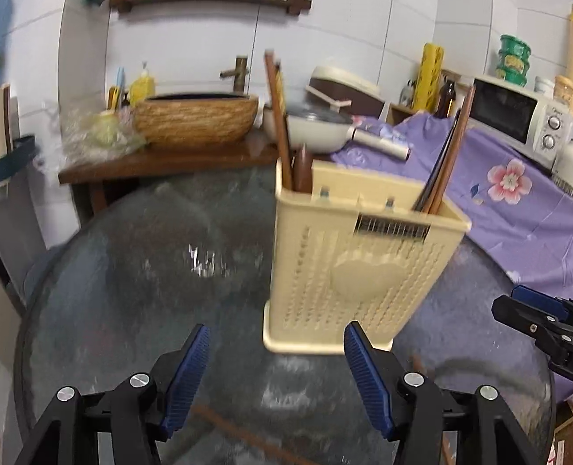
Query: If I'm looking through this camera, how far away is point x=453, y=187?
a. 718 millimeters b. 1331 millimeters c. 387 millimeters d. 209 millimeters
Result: a
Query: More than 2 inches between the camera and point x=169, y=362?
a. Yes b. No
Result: a
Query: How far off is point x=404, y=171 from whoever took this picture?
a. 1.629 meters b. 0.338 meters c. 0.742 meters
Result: c
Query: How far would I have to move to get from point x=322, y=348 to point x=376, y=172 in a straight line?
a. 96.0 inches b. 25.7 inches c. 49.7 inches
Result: b
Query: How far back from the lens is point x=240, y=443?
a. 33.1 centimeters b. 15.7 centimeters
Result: b
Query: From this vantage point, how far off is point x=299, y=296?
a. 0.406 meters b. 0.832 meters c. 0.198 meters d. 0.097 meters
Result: c
